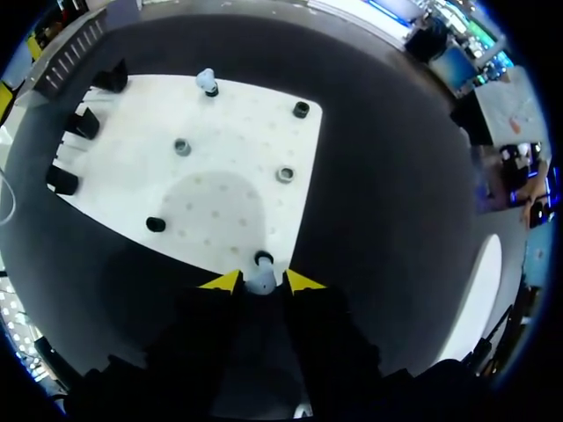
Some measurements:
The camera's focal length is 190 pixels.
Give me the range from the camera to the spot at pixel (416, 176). That's 15.7 cm.
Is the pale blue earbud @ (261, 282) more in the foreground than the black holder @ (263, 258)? Yes.
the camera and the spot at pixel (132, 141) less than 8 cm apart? No.
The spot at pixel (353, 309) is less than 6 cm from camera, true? No.
